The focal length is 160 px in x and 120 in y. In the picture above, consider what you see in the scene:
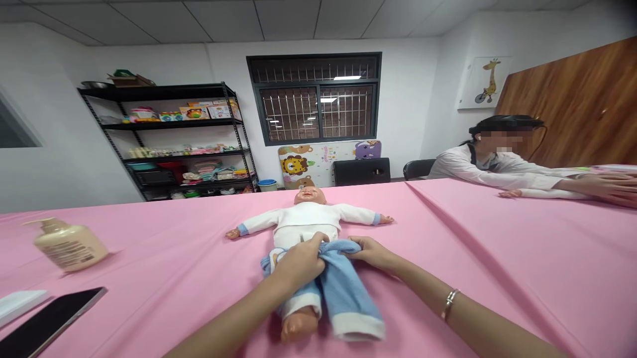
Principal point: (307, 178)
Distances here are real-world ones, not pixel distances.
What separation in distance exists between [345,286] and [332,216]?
0.745 ft

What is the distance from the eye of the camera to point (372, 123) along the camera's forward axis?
2.38 meters

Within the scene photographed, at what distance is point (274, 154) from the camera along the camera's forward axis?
7.425 feet

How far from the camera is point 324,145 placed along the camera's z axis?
90.07 inches

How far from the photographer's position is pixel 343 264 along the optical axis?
0.27 meters

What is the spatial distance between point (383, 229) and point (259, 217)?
368mm

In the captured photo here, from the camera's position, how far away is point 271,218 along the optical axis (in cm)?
48.3

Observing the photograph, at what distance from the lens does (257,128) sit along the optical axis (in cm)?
215.2

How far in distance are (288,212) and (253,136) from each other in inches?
79.87

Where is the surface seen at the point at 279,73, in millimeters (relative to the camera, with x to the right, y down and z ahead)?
(-372, -1837, 2081)

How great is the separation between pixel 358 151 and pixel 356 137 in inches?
14.03

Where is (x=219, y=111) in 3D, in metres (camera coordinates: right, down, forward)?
(-0.998, -1.012, 1.802)

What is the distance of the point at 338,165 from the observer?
7.935 ft

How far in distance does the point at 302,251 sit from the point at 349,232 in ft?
0.75

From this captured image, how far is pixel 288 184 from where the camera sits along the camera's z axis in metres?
2.42

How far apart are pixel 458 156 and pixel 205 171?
108.35 inches

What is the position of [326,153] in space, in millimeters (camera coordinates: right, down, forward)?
(273, -492, 2366)

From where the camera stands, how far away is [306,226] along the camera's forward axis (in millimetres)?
394
